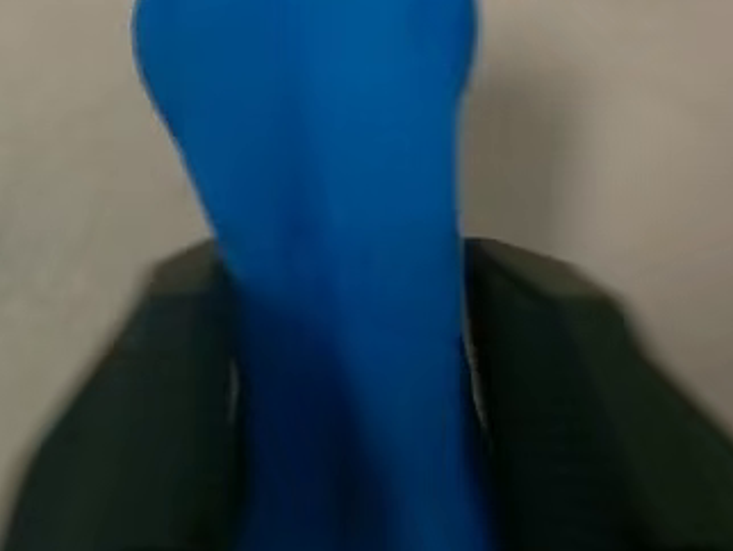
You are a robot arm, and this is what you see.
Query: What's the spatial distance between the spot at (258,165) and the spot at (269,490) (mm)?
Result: 31
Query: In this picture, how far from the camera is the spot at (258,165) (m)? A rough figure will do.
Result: 0.09
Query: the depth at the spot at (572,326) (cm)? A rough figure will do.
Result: 8
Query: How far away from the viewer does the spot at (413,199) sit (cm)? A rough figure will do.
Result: 9
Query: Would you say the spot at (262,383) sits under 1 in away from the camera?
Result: nope
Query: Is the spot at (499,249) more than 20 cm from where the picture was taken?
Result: nope
